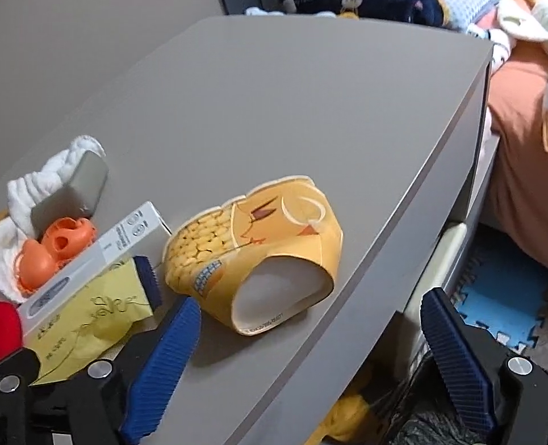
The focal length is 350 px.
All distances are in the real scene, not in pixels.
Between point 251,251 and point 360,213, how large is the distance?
8.4 cm

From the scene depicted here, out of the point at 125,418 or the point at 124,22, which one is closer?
the point at 125,418

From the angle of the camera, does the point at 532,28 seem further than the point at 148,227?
Yes

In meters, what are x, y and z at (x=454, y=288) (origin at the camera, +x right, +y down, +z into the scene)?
(0.473, 0.180, 0.829)

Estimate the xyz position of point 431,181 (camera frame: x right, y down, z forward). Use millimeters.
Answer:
(117, -30, 240)

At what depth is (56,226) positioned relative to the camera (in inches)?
9.61

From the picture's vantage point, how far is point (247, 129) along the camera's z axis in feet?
0.918

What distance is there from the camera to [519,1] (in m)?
0.921

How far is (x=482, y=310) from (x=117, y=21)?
1.055 m

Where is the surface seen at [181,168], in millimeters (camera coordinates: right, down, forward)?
(-75, -43, 272)

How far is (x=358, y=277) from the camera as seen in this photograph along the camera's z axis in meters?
0.182

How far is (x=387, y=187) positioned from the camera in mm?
204

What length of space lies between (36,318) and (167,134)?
202 mm

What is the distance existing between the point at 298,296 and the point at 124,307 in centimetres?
9.2

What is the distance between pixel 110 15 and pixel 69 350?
1.623 feet

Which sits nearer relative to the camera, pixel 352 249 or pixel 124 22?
pixel 352 249

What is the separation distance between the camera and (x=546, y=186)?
58.9 cm

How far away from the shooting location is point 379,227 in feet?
0.616

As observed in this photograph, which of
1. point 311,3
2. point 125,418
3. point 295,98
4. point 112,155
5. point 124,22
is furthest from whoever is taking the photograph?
point 311,3

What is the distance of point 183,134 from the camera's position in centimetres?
30.3

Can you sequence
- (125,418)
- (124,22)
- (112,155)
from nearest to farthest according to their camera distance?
(125,418)
(112,155)
(124,22)

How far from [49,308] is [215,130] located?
196mm

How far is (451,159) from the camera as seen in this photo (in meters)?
0.272
